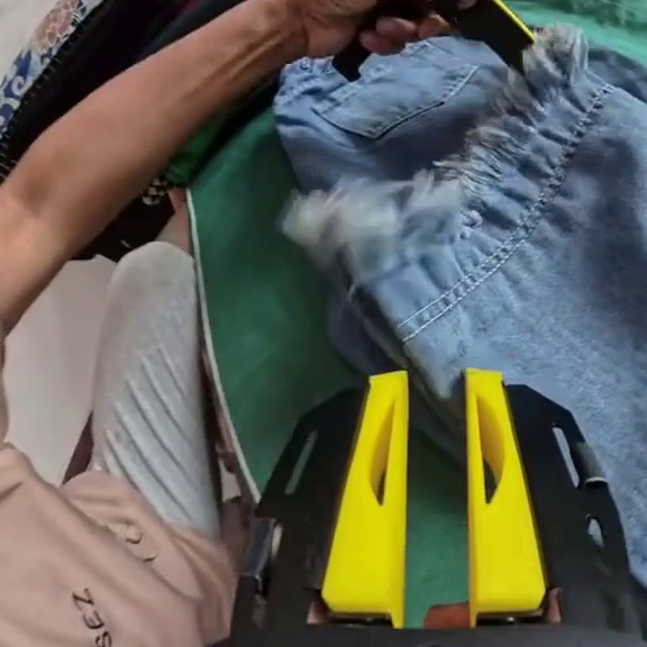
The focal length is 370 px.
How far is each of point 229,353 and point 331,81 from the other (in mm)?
448

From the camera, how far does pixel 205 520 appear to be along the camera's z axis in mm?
578

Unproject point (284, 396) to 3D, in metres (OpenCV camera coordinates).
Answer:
(-0.045, 0.077, 0.403)

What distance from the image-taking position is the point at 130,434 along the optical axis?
1.791 ft

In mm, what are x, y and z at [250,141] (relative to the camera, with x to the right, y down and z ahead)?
(-175, -386, 771)

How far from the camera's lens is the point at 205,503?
586 mm

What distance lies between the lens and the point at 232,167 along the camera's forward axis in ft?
2.494

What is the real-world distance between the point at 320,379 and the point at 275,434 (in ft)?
0.261

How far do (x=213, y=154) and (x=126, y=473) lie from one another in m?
0.707

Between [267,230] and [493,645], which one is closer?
[493,645]

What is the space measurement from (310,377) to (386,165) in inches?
10.15

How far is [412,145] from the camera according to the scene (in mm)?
405

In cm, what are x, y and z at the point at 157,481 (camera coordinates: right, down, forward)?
(-28.0, 23.3, 54.6)

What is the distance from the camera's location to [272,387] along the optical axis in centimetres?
41.9

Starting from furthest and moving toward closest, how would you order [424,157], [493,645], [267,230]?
[267,230]
[424,157]
[493,645]

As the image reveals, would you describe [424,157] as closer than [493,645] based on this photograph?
No

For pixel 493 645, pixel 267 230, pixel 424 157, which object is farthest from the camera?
pixel 267 230

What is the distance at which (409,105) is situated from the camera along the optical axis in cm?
42.3

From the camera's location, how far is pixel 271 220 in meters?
0.563

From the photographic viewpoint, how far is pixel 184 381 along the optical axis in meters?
0.574

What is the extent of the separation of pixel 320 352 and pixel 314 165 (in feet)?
0.854

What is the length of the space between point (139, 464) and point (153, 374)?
14.1cm
